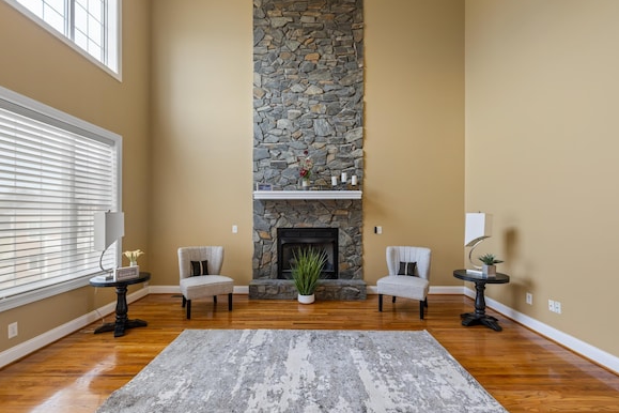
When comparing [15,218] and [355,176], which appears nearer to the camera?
[15,218]

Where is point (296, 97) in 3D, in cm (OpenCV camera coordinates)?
(-21, -177, 517)

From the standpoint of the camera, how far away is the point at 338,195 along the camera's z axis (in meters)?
4.86

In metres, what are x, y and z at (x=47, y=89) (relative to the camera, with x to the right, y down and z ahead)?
(-2.59, -1.15, 3.12)

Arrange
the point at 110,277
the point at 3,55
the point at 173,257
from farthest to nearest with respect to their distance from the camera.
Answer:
the point at 173,257, the point at 110,277, the point at 3,55

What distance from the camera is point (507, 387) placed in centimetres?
232

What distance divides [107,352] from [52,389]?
64 centimetres

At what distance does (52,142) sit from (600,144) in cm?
527

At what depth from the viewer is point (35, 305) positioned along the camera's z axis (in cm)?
297

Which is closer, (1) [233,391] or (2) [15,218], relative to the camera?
(1) [233,391]

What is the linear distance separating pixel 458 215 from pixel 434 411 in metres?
3.68

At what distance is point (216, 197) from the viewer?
16.8 ft

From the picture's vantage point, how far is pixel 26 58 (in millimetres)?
2880

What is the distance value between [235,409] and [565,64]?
4286mm

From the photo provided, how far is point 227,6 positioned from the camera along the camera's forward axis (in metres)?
5.18

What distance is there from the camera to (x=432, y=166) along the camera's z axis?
5.13 meters

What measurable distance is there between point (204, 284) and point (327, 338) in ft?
5.77

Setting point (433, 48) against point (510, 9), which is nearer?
point (510, 9)

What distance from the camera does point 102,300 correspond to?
3901 mm

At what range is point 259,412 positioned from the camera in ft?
6.49

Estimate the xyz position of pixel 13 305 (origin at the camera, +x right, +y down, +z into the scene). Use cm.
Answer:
(-261, 87, 272)

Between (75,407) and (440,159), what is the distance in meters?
5.26

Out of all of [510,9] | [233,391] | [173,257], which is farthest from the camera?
[173,257]
